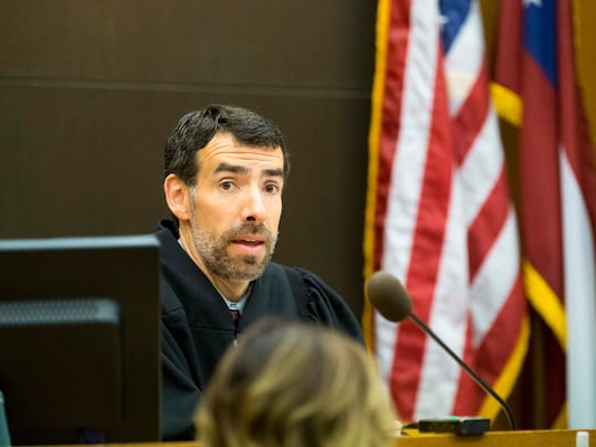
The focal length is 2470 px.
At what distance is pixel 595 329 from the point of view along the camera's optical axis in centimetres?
909

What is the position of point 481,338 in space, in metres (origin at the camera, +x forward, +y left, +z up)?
(9.08, -0.67, -0.42)

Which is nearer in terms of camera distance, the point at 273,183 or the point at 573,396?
the point at 273,183

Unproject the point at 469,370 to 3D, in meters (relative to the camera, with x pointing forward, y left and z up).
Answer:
(6.17, -0.43, -0.37)

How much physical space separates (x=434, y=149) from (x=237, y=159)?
2.45 metres

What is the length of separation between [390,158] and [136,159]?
0.92m

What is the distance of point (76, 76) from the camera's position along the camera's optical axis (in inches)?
346

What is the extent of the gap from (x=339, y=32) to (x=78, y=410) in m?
5.13

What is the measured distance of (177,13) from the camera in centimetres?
900

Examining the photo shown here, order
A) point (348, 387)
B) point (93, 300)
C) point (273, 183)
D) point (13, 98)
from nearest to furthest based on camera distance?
point (348, 387) < point (93, 300) < point (273, 183) < point (13, 98)

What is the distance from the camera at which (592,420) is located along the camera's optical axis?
29.6 feet

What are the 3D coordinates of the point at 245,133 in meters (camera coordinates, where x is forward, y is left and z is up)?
(6.64, 0.14, 0.24)

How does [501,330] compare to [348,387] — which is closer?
[348,387]

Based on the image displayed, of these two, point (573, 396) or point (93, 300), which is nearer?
point (93, 300)

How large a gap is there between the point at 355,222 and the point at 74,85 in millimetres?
1293

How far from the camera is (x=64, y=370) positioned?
14.4 feet

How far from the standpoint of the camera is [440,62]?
9.01 m

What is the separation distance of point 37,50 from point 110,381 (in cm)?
445

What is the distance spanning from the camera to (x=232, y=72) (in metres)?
9.13

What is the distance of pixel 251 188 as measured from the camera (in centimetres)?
662

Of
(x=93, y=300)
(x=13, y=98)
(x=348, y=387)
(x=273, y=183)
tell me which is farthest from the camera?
(x=13, y=98)

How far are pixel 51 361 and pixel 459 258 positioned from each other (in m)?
4.68

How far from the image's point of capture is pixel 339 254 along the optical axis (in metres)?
9.40
